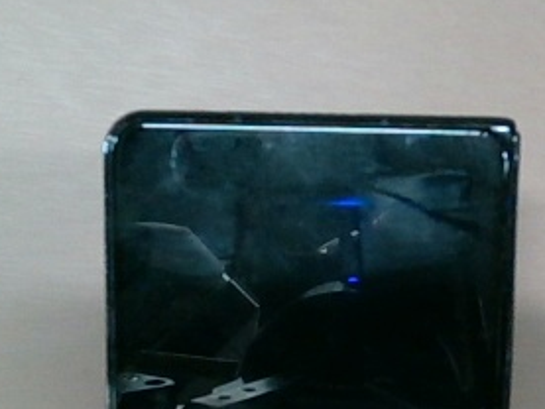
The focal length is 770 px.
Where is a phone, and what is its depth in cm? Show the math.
Position in the image: (311, 268)
Edge pixels: (111, 406), (506, 406)
Apparent size = 506 - 111 = 395 px
Actual size ≈ 6.8 cm
Depth = focal length × actual size / apparent size = 770 × 6.8 / 395 = 13.3 cm
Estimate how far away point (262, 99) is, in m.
0.182
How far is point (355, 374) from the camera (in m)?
0.129
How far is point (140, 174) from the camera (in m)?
0.127
